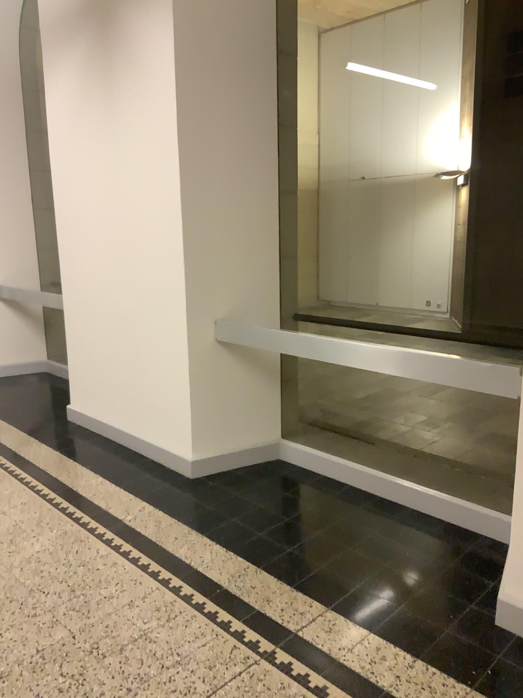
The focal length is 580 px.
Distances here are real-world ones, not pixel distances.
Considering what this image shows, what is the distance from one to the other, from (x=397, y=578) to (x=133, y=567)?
3.83ft

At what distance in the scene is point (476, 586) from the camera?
243 cm

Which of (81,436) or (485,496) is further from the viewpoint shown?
(81,436)

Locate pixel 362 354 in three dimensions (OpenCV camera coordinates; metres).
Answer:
(0.48, 0.06, 2.72)

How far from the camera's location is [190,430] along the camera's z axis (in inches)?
139

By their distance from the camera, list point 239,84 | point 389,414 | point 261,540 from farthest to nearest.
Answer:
point 389,414
point 239,84
point 261,540

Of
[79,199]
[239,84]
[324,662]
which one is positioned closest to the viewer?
[324,662]

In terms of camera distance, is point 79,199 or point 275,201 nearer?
point 275,201

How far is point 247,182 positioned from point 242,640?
2.42 metres

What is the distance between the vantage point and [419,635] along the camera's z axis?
7.05 ft

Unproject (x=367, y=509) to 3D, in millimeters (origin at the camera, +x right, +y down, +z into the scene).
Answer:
(569, 893, 3088)

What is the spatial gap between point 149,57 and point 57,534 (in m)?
2.62

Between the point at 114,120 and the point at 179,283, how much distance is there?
117 centimetres

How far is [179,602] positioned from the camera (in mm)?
2367

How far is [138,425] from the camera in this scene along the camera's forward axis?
396cm

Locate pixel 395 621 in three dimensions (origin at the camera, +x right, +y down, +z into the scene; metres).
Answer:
(0.51, 1.07, 2.22)

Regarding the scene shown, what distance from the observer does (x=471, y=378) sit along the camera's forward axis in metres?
2.36

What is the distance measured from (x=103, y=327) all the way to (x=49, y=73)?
1.87 m

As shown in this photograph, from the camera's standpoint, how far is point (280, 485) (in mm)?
3408

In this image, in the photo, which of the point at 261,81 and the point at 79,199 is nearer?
the point at 261,81

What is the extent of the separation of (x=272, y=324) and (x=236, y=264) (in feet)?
1.42

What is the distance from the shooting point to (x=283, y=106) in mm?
3441

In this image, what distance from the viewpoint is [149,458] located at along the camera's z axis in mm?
3814
